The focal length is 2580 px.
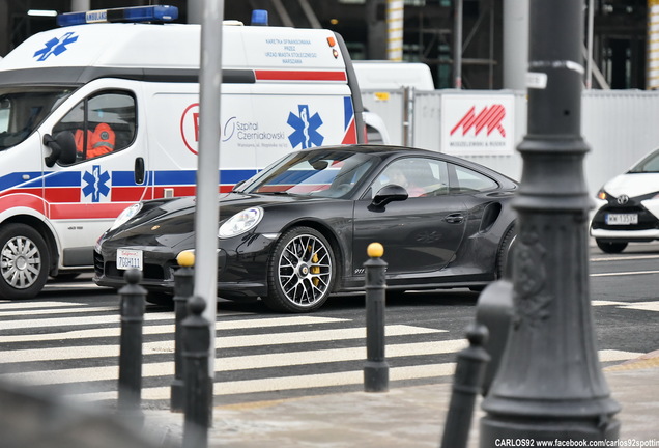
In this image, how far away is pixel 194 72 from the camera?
89.1 feet

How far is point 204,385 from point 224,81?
697 inches

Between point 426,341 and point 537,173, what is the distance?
904 cm

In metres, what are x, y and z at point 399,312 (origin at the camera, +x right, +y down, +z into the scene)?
(0.61, 0.77, 22.37)

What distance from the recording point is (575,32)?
384 inches

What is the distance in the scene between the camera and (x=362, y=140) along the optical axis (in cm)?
2933

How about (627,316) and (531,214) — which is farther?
(627,316)

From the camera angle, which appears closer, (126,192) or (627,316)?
(627,316)

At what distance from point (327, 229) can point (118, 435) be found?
61.3 ft

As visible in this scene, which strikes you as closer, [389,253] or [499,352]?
[499,352]

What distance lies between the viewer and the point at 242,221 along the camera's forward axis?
21.3m

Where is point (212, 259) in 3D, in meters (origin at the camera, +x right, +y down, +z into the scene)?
(-0.56, 0.17, 12.48)

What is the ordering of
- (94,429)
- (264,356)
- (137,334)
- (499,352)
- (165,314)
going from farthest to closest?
1. (165,314)
2. (264,356)
3. (137,334)
4. (499,352)
5. (94,429)

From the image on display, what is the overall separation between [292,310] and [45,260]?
3839 millimetres

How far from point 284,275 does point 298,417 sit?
941cm

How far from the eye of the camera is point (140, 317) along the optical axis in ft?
37.3

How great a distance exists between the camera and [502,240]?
2380 centimetres

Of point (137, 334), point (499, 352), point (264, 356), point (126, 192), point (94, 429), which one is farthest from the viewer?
point (126, 192)

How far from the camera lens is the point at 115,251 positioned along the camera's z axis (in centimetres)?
2200

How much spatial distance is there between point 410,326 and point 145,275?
249cm

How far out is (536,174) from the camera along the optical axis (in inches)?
384

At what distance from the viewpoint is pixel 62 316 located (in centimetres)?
2125

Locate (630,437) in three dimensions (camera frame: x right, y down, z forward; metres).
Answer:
(1.32, 0.93, 11.27)
